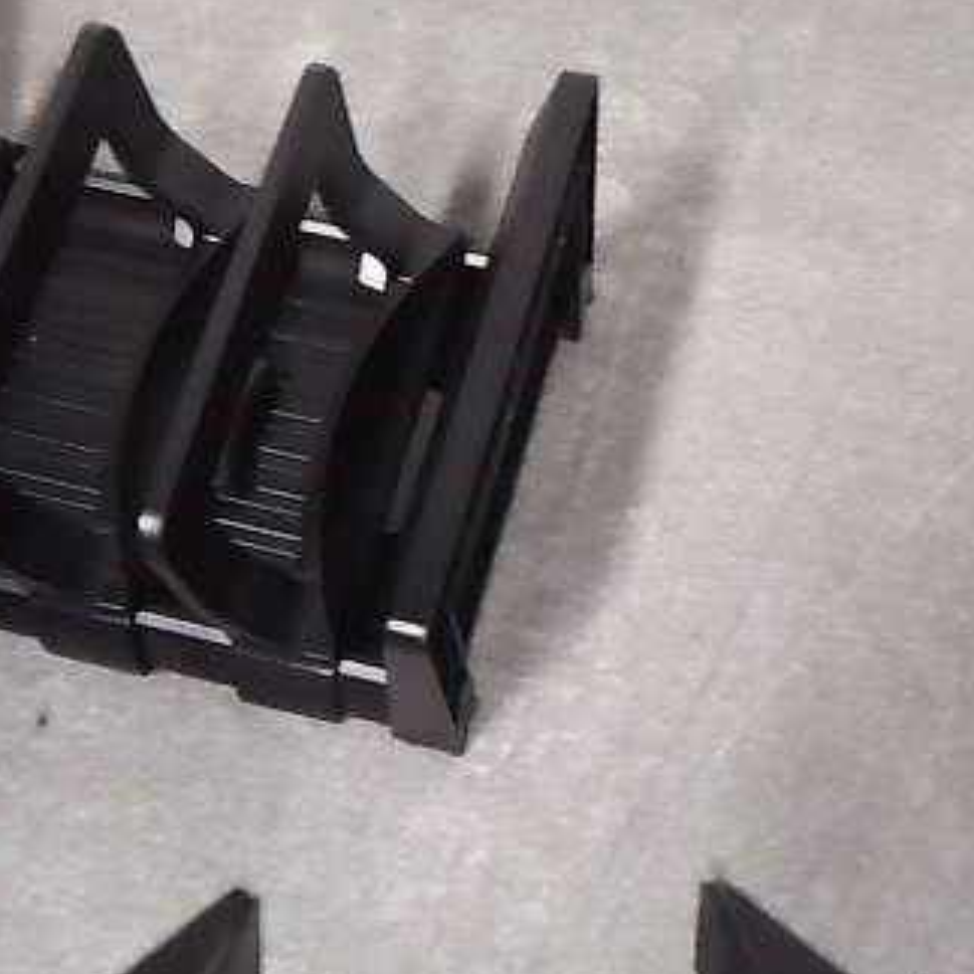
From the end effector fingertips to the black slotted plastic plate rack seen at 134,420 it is 20.1 cm.
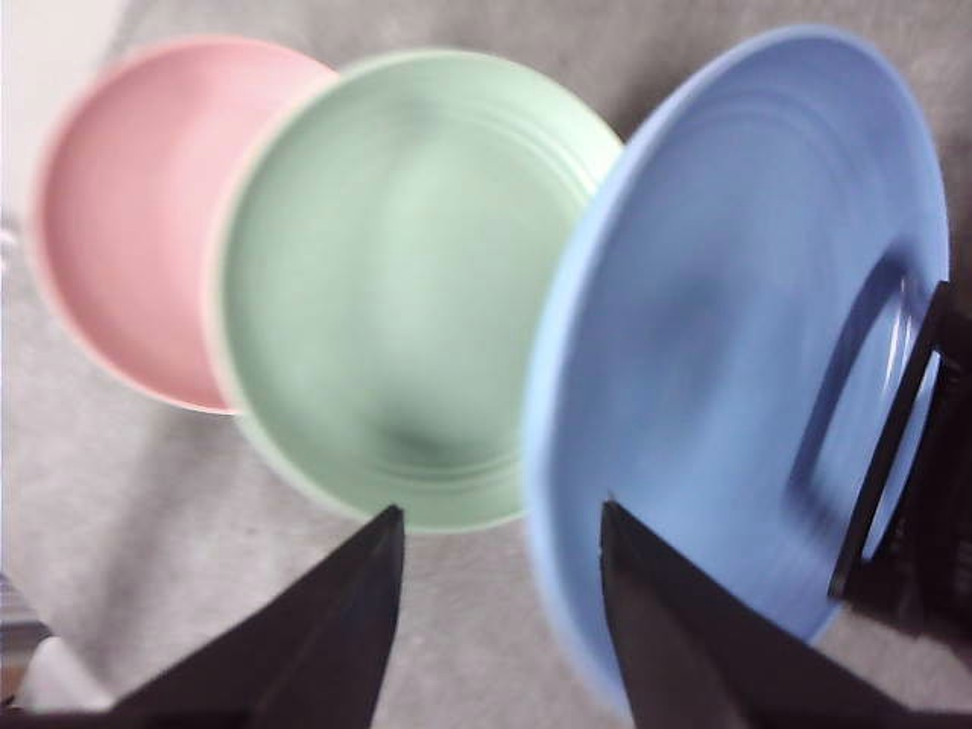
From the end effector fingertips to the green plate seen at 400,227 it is 20.7 cm.
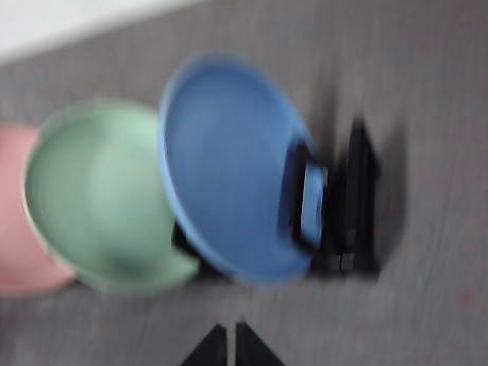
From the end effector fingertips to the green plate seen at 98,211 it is 37.9 cm.
